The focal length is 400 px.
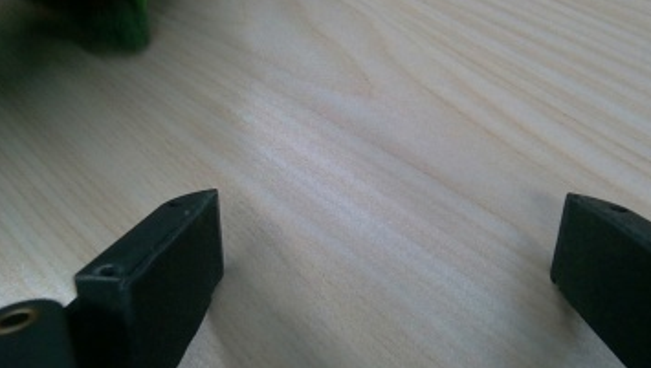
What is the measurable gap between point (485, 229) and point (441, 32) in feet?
0.251

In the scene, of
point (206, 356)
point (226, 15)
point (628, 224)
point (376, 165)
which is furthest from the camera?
point (226, 15)

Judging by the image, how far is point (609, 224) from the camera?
0.070m

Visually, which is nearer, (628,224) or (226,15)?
(628,224)

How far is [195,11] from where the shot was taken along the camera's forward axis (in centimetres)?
15.4

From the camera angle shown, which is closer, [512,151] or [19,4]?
[512,151]

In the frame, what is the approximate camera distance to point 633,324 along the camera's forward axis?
6.4 cm

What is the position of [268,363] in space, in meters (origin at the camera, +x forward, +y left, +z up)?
(0.096, 0.013, -0.043)

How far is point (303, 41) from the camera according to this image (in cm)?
14.4

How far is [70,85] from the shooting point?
141 mm

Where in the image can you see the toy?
(98, 8)

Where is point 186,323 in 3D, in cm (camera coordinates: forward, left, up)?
(7.6, 2.6, -2.6)

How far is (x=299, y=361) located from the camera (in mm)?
95

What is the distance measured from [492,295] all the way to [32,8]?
19.4 cm

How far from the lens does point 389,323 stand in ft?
0.320

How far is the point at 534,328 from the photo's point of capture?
94mm

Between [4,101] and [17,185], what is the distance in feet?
0.117

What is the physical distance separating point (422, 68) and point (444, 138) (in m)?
0.029
